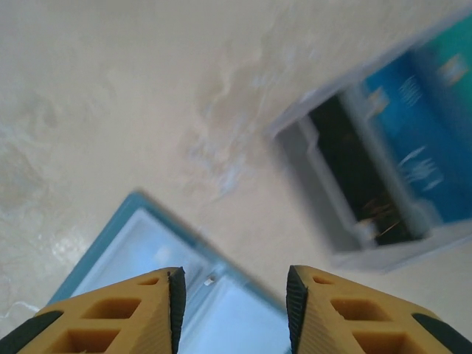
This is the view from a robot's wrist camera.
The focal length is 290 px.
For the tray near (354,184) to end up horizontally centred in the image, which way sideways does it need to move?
left

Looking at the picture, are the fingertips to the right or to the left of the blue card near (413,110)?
left

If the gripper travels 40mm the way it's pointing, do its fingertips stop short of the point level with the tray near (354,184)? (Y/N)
Y

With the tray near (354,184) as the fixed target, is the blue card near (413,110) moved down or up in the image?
down

